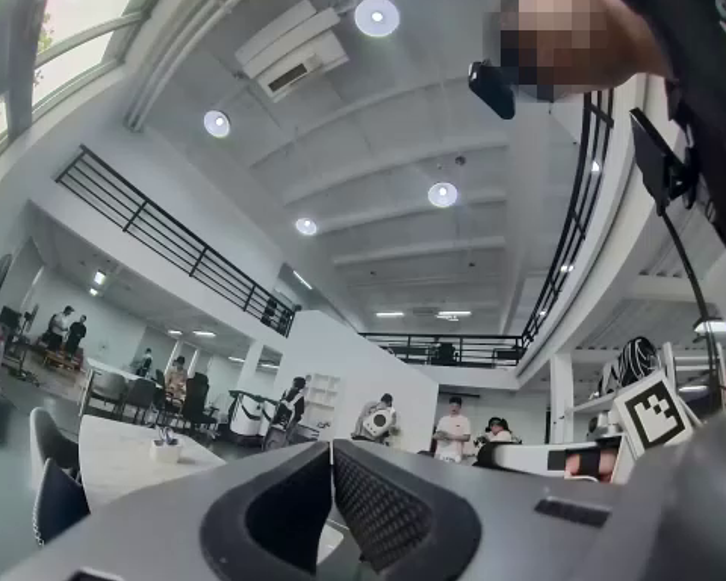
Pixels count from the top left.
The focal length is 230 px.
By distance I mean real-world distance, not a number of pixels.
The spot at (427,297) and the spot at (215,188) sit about 6.95 m from each other.
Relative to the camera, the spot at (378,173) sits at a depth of 4.71 m.
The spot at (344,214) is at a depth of 5.76 m.
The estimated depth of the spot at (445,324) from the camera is 8.59 m.
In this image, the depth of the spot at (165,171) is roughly 3.14 m.
